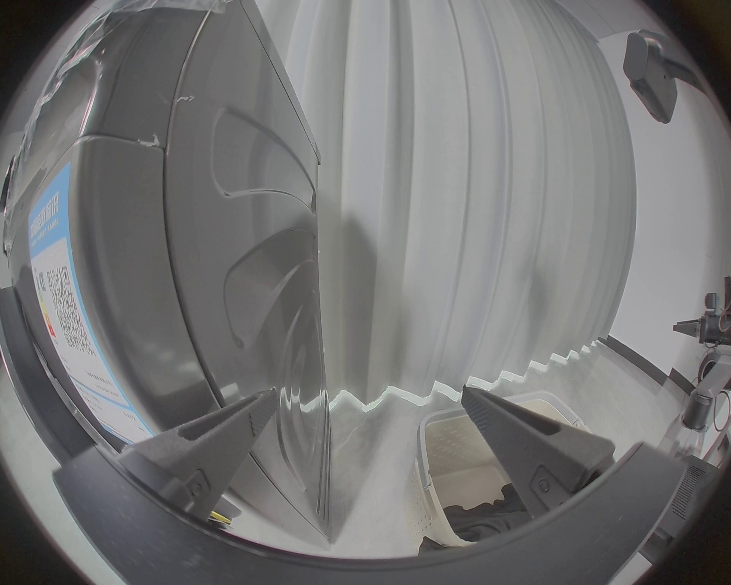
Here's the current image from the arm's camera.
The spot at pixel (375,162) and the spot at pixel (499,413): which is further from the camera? the spot at pixel (375,162)
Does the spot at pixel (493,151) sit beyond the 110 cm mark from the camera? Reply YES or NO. NO
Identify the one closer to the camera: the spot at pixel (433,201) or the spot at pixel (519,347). the spot at pixel (433,201)
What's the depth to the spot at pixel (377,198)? 49.9 cm
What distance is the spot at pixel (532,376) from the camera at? 84.1 cm
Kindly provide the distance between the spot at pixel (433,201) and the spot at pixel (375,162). 21.2 cm
